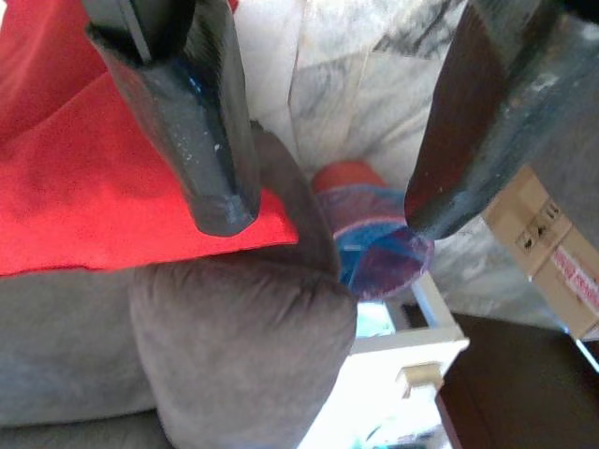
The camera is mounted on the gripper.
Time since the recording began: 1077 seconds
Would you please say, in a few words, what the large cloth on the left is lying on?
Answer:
On the grey sofa
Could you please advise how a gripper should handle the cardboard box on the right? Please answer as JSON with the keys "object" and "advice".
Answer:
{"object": "cardboard box", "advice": "Grip it firmly but gently so the cardboard is not crushed, and lift it slowly in case it is heavy."}
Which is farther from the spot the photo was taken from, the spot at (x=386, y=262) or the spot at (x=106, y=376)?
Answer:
The spot at (x=386, y=262).
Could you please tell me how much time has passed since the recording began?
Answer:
1077 seconds have passed since the recording began.
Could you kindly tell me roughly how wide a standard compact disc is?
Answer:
About 12 centimetres
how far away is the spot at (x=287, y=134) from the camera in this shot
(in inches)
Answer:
33.2 inches.
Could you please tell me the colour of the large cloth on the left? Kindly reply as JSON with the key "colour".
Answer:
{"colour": "red"}
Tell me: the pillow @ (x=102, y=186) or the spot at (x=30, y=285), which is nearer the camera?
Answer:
The pillow @ (x=102, y=186).
